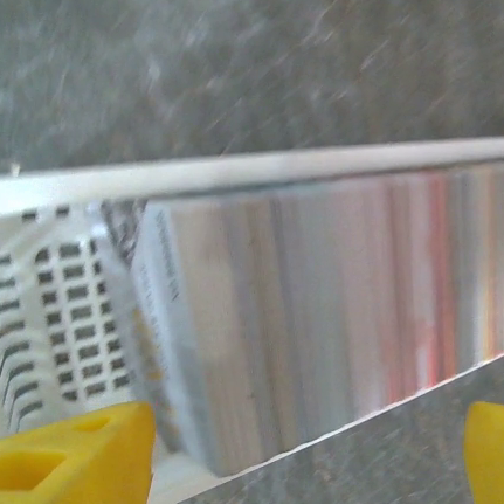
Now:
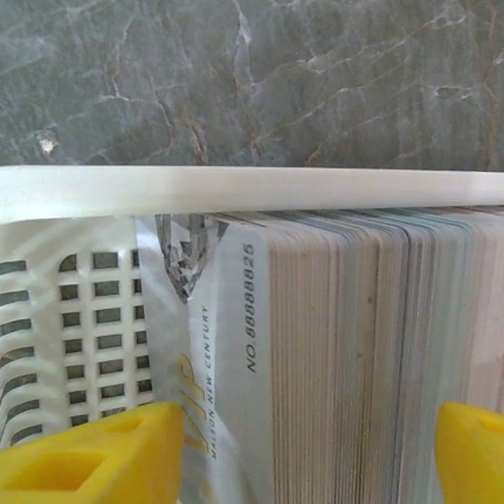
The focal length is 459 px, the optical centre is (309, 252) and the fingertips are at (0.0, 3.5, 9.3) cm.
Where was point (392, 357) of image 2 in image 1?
[277, 283]
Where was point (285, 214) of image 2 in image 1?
[190, 195]
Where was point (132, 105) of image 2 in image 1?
[75, 133]
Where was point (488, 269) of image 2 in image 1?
[343, 216]
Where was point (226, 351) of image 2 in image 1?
[159, 294]
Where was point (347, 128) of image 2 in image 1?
[247, 130]
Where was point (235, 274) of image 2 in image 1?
[155, 236]
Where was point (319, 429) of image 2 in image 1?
[231, 337]
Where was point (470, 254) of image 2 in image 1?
[326, 207]
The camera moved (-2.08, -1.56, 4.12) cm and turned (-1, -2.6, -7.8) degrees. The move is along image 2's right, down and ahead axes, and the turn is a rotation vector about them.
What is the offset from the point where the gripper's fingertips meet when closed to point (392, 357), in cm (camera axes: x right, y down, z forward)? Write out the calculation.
In image 1: (277, 283)
Lens distortion: small
Corrected for the turn = (277, 283) rotated by (1, 2.6, 7.8) degrees = (294, 272)
Disparity in x = 294 − 392 = -98 px
Pixels from centre = 294 − 309 = -15 px
Depth = (focal length × move right − pixels from centre × move ahead) ÷ disparity = (459 × (-2.08) − (-15) × 4.12) ÷ (-98) = (-954.72 − (-61.8)) ÷ (-98) = -892.92 ÷ (-98) = 9.1 cm
Right of the camera = (x − centre x) × depth ÷ focal length = (392 − 309) × 9.1 ÷ 459 = 1.6 cm
Down from the camera = (y − centre y) × depth ÷ focal length = (357 − 252) × 9.1 ÷ 459 = 2.1 cm
Offset = (right, down, depth) − fingertips = (1.6, 2.1, 9.1) − (0.0, 3.5, 9.3) = (1.6, -1.4, -0.2) cm
Would the fingertips close on that exact spot? maybe
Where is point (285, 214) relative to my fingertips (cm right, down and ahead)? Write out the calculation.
In image 1: (190, 195)
Lens distortion: small
Corrected for the turn = (190, 195) rotated by (1, 2.6, 7.8) degrees = (221, 173)
Disparity in x = 221 − 285 = -64 px
Pixels from centre = 221 − 309 = -88 px
Depth = (focal length × move right − pixels from centre × move ahead) ÷ disparity = (459 × (-2.08) − (-88) × 4.12) ÷ (-64) = (-954.72 − (-362.56)) ÷ (-64) = -592.16 ÷ (-64) = 9.3 cm
Right of the camera = (x − centre x) × depth ÷ focal length = (285 − 309) × 9.3 ÷ 459 = -0.5 cm
Down from the camera = (y − centre y) × depth ÷ focal length = (214 − 252) × 9.3 ÷ 459 = -0.8 cm
Offset = (right, down, depth) − fingertips = (-0.5, -0.8, 9.3) − (0.0, 3.5, 9.3) = (-0.5, -4.3, 0.0) cm
Would the fingertips close on that exact spot? no
